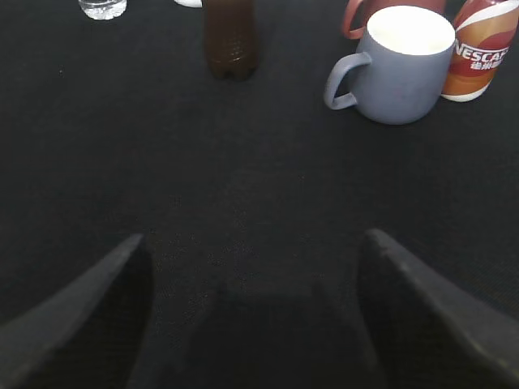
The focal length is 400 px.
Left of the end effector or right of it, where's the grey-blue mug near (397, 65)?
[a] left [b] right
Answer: b
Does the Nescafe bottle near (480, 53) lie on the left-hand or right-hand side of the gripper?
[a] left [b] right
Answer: b
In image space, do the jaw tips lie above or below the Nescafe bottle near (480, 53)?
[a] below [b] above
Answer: a
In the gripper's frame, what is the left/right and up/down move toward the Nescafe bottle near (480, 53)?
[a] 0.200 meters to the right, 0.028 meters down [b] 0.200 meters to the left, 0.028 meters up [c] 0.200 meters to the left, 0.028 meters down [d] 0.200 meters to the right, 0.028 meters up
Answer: d
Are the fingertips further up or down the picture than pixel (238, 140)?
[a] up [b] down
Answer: b
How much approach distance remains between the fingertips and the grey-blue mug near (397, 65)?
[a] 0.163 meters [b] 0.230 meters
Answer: b
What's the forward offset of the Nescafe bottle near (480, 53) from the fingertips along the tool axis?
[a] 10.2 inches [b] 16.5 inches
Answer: a
